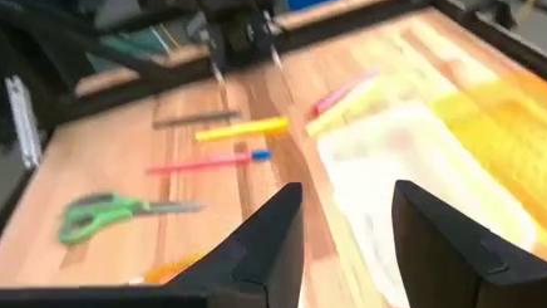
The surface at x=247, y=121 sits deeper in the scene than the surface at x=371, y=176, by 16 centimeters.
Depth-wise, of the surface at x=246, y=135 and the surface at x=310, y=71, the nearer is the surface at x=246, y=135.
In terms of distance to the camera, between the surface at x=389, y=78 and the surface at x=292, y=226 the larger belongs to the surface at x=389, y=78.
